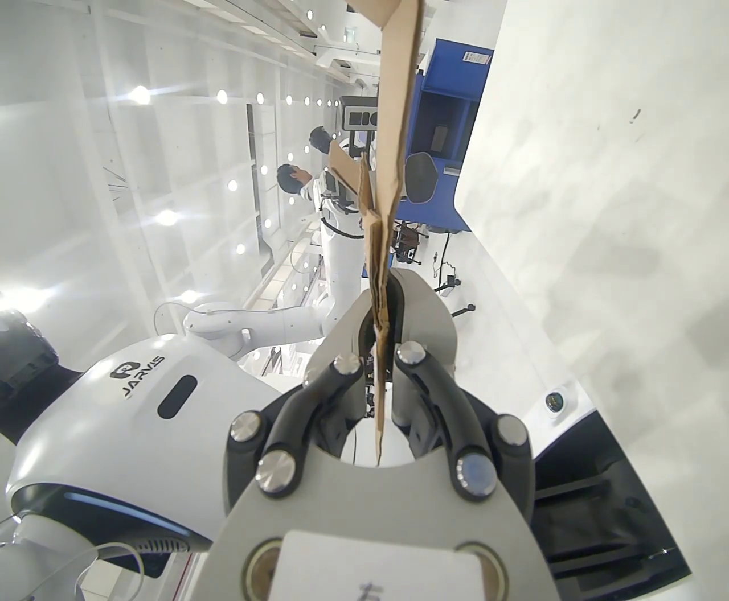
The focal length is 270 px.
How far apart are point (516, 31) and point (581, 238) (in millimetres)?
464

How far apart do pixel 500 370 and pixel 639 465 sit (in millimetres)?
1486

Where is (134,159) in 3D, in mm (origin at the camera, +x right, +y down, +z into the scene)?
(-2908, -1500, 3064)

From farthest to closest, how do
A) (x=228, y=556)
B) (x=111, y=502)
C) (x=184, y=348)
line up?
(x=184, y=348)
(x=111, y=502)
(x=228, y=556)

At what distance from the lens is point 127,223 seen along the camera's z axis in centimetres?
310.6

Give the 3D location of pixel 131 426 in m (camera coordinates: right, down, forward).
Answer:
(-0.292, 0.174, 0.296)

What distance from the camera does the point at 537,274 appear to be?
32.4 centimetres

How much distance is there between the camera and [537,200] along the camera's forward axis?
13.52 inches

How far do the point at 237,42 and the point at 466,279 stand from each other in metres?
5.415

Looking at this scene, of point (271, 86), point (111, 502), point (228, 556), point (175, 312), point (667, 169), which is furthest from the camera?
point (271, 86)

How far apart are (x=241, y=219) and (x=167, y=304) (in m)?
2.101

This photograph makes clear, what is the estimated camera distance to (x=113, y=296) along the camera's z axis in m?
3.028

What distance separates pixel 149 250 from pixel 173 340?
4.028 metres

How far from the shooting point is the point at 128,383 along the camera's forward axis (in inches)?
12.92

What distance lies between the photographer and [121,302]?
3.134 meters

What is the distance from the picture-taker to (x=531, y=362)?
1.265 m

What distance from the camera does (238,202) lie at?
4967mm

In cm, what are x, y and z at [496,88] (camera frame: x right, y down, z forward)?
(24.3, -38.2, 52.3)

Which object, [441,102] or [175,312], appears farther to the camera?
[175,312]

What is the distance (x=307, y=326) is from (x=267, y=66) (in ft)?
21.432

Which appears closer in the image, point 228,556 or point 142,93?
point 228,556

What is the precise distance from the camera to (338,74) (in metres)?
6.666

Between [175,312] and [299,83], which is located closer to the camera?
[175,312]
